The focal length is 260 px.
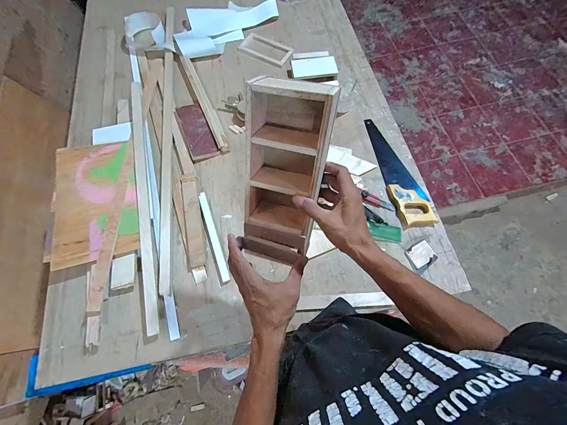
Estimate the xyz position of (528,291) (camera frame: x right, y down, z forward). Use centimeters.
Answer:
(127.2, 41.3, 132.6)

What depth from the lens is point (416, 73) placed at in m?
1.864

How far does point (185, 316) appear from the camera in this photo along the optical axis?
665 millimetres

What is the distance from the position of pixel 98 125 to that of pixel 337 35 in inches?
39.36

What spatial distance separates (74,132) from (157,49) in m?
0.459

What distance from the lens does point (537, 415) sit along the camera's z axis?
0.173 metres

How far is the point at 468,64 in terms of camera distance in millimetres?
1920

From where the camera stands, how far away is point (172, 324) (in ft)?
2.142

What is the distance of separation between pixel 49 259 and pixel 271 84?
73.0 cm

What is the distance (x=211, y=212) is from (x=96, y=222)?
1.030 feet

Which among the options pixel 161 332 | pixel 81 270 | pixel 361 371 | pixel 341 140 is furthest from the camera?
pixel 341 140

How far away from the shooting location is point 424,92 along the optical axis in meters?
1.763

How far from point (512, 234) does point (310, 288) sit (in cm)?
144.5

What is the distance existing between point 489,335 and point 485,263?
135.3cm

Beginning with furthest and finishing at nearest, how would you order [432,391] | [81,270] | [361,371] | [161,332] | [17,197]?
[17,197]
[81,270]
[161,332]
[361,371]
[432,391]

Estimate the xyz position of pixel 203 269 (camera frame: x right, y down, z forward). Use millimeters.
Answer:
(-221, 156, 703)

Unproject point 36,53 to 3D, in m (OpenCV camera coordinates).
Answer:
(-1.404, -0.904, 1.447)

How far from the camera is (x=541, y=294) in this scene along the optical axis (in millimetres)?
1320

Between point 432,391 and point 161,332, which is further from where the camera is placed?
point 161,332

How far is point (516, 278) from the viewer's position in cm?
134.9

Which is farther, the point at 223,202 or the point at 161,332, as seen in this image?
the point at 223,202

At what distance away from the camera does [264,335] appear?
36.9 cm

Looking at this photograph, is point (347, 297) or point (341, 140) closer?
point (347, 297)
